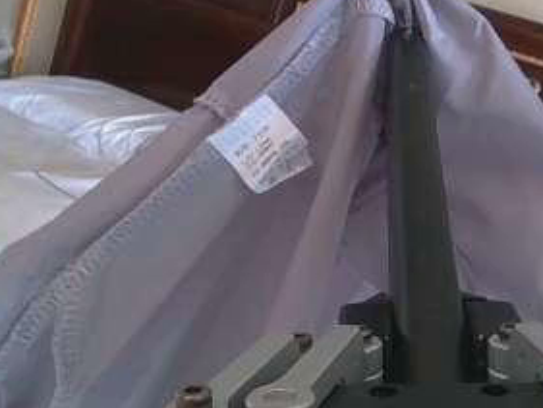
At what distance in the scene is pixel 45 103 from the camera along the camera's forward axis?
2.009m

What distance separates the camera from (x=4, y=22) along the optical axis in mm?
2665

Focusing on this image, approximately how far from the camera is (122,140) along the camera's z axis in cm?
189.6

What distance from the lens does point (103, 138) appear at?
1.915 m

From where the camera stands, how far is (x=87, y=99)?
2050 mm

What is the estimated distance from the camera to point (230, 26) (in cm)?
214.7
